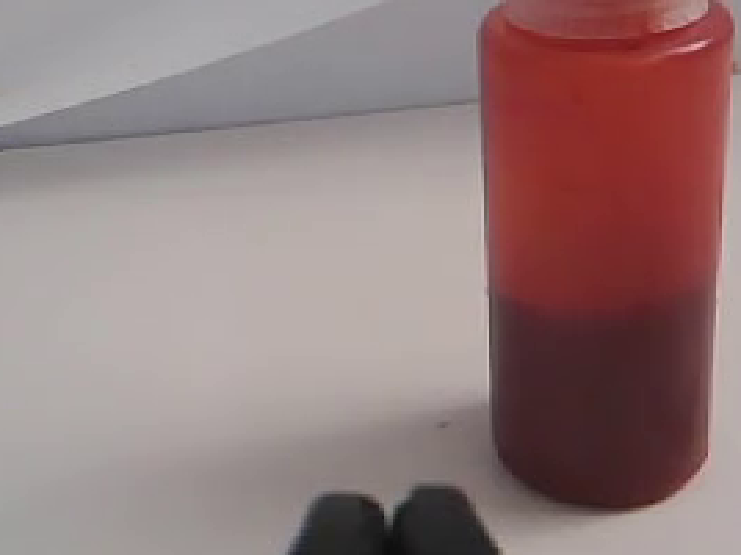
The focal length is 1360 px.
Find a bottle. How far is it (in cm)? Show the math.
Location: (609, 40)
Endpoints: (484, 138), (724, 154)
Size in the image = √((724 − 484)² + (154 − 138)²) = 241 px
True size ≈ 6.5 cm
Distance = focal length × true size / size in the image = 1360 × 6.5 / 241 = 36.7 cm
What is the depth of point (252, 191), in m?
0.614
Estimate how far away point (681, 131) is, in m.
0.352
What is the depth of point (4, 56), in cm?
61.2
